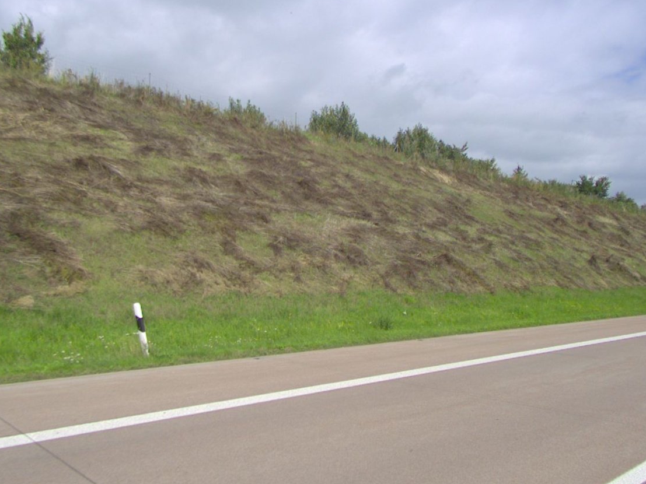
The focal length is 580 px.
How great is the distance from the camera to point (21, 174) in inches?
655

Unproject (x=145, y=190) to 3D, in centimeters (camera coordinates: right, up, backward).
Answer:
(-606, 169, -1936)

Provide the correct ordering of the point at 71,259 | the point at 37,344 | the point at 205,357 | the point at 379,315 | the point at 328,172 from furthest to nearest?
the point at 328,172, the point at 379,315, the point at 71,259, the point at 37,344, the point at 205,357

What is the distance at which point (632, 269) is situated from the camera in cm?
4243

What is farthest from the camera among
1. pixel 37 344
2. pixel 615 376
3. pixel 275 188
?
pixel 275 188

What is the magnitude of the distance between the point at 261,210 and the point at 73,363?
14.1m

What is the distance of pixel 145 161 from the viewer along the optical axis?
70.9ft

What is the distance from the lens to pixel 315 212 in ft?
82.2

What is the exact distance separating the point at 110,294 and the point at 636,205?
78.4 m

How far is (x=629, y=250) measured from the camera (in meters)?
48.5

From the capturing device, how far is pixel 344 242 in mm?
23098

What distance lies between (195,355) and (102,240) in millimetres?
7344

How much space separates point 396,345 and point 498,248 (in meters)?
21.5

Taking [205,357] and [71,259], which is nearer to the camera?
[205,357]

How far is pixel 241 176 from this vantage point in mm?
24786

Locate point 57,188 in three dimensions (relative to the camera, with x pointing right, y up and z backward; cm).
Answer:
(-797, 157, -1680)

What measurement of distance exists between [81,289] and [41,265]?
3.95ft

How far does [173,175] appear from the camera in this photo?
21694mm

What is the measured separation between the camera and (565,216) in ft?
157

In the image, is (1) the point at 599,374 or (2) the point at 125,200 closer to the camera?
(1) the point at 599,374

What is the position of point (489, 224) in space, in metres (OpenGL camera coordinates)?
(9.99, 1.00, -36.37)

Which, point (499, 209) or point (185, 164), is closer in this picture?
point (185, 164)

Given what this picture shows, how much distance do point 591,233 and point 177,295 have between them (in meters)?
41.4
